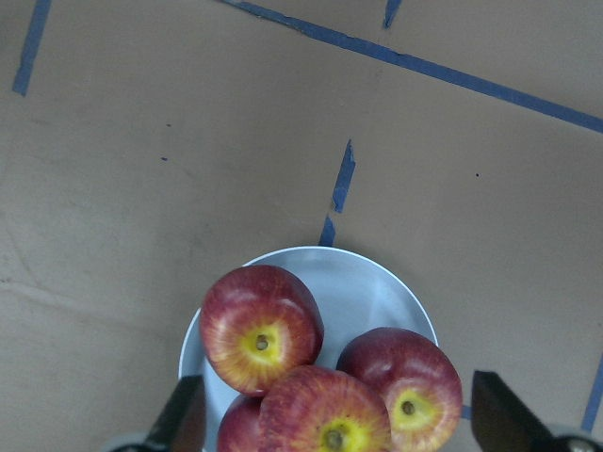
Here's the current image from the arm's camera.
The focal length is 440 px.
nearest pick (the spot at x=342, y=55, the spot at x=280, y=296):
the spot at x=280, y=296
